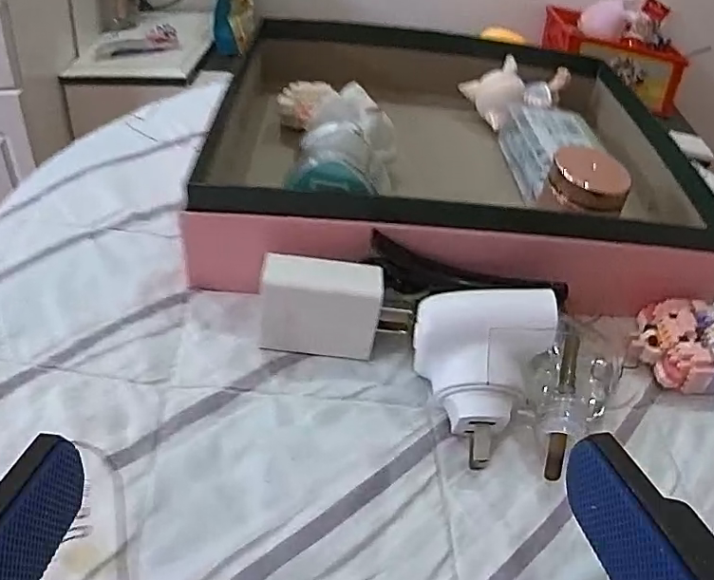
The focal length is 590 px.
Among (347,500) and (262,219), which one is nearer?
(347,500)

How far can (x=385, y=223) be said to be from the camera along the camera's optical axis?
0.250 meters

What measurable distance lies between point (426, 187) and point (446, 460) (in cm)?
18.1

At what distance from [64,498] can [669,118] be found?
1.495 m

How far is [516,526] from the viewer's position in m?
0.200

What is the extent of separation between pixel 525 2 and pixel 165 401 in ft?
4.643

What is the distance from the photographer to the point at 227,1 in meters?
1.151

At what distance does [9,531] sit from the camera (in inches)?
2.96

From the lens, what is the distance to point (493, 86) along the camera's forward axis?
0.396m

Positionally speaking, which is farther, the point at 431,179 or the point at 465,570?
the point at 431,179

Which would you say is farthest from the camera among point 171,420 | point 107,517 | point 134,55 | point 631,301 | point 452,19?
point 452,19

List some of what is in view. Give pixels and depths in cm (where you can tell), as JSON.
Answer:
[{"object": "black clip", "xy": [429, 268], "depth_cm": 25.5}, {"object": "white plug", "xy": [481, 348], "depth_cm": 21.8}, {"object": "pink brick toy", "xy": [690, 344], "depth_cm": 24.8}, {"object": "clear plug", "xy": [567, 386]}, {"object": "white square adapter", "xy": [320, 306], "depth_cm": 23.7}]

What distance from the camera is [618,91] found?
39.6cm

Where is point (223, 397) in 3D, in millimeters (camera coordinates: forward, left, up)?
(230, 54, -44)

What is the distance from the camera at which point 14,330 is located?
0.781ft

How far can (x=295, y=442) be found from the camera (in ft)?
0.718

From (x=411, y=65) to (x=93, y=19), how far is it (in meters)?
1.098

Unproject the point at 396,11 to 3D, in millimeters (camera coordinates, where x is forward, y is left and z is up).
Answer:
(1342, -106, 691)
